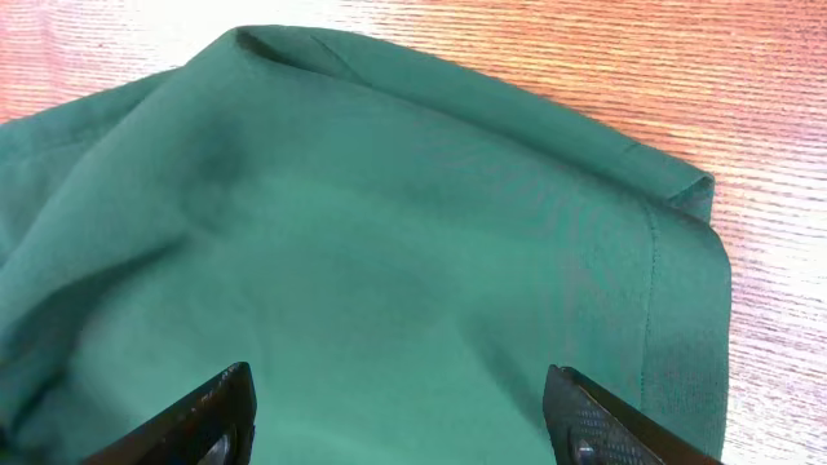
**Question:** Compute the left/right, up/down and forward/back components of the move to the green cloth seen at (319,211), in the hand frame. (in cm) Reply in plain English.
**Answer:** The move is 4.1 cm to the left, 0.1 cm up and 10.2 cm forward.

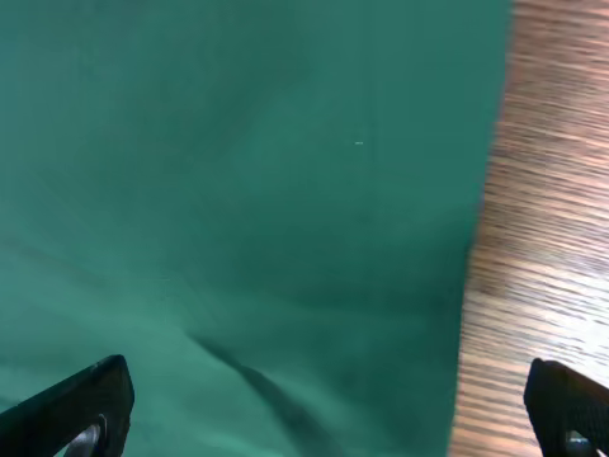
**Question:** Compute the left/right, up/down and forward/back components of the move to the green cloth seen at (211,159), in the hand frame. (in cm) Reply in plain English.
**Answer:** The move is 3.6 cm to the left, 4.1 cm up and 4.1 cm forward.

